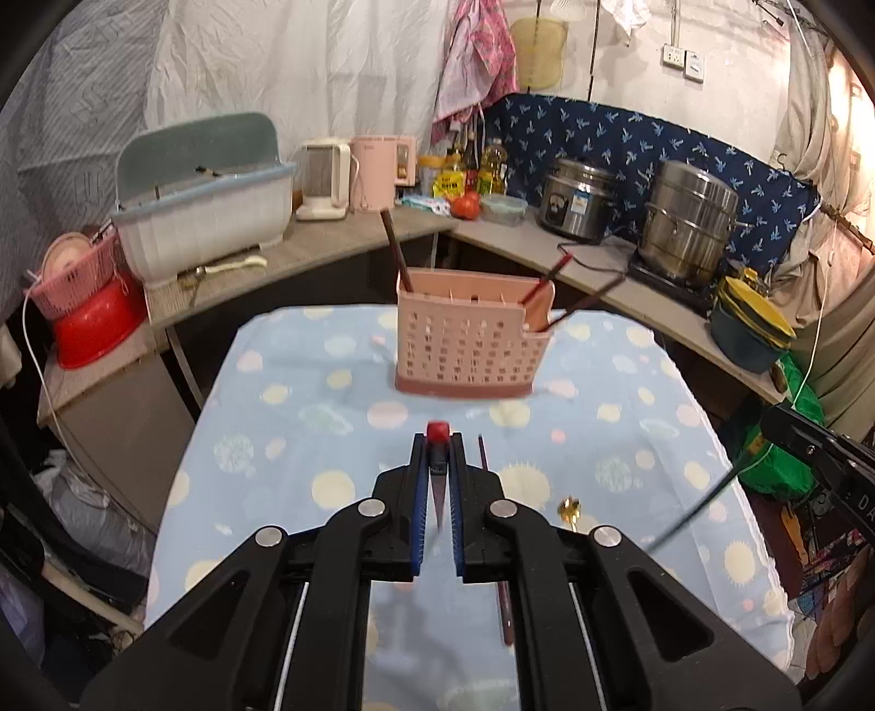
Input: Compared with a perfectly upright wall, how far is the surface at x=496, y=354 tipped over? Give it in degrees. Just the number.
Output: 2
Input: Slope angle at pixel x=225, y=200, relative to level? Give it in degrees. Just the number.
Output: 81
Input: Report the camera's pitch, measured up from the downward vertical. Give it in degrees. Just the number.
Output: 50
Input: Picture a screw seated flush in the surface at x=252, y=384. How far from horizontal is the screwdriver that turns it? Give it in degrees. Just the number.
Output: 90
